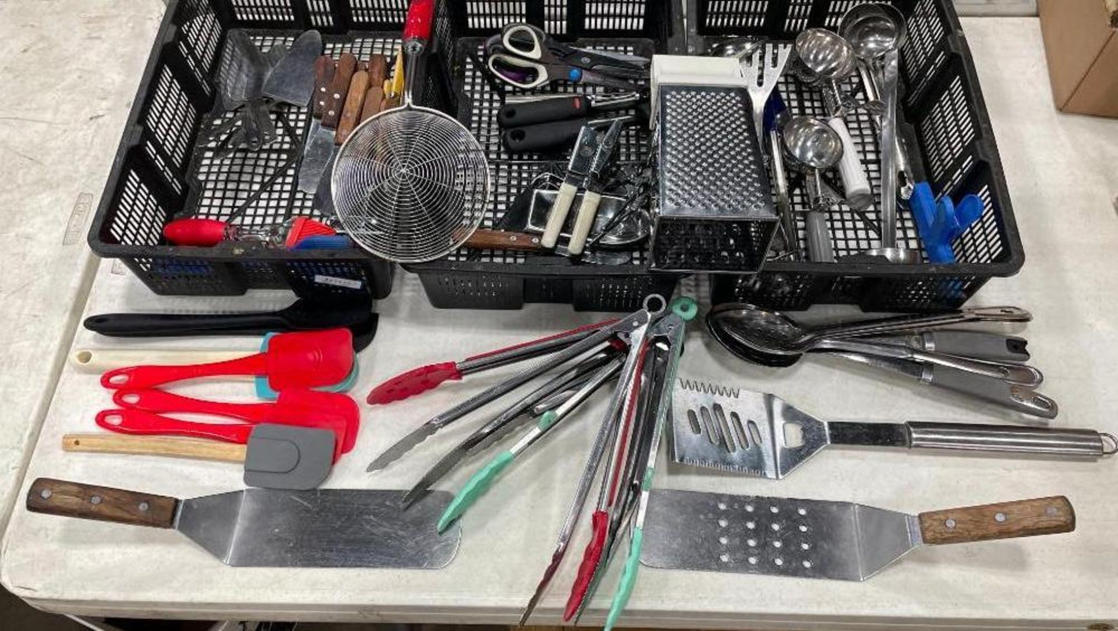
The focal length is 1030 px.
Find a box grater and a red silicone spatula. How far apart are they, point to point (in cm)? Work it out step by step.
Box grater: pixel (710, 183), depth: about 90.9 cm
Red silicone spatula: pixel (273, 365), depth: about 99.0 cm
Gap across the image: about 44.0 cm
Depth gap = 99.0 - 90.9 = 8.1 cm
Straight-line distance = sqrt(gap across the image^2 + depth gap^2) = sqrt(44.0^2 + 8.1^2) = 44.7 cm
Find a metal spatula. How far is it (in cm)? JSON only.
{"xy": [822, 532], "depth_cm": 93.2}
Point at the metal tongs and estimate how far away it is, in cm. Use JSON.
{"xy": [521, 379], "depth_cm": 96.2}
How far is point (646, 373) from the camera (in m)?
0.958
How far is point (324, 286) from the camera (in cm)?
101.7
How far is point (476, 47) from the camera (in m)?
1.175
